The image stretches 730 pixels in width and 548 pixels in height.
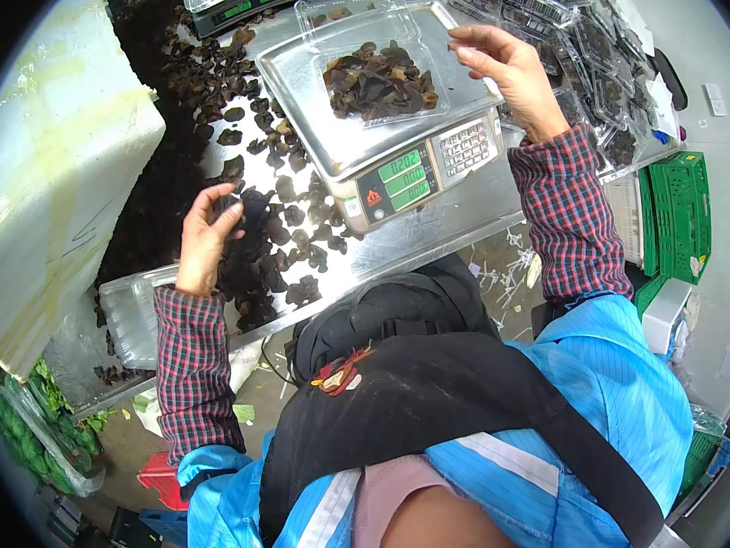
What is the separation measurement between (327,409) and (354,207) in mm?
311

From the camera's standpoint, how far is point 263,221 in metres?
0.455

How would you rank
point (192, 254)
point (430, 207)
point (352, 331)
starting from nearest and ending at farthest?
point (192, 254) < point (352, 331) < point (430, 207)

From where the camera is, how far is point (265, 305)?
48.7 cm

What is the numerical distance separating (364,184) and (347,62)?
190 mm

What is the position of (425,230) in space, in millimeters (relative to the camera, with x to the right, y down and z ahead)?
(114, -82, 517)

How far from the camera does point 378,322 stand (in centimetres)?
35.2

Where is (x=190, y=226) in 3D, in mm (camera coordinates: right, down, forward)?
(-207, -56, 282)

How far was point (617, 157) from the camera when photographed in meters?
0.494

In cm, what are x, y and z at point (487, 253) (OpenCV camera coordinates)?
(64.3, -11.4, 138.8)

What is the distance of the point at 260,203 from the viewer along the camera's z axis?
444 mm

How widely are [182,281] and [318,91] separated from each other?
12.03 inches

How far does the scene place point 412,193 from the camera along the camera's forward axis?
1.504 feet

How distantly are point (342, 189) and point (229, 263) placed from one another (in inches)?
9.04

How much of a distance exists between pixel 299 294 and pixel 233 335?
159 millimetres

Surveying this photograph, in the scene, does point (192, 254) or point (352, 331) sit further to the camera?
point (352, 331)

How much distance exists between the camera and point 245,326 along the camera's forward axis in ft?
1.627

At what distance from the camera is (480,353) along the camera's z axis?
0.671 ft

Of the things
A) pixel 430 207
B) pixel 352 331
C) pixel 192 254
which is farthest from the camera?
pixel 430 207

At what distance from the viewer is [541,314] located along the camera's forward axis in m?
0.277

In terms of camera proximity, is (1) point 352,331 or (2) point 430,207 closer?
(1) point 352,331

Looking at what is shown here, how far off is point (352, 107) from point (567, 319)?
13.84 inches
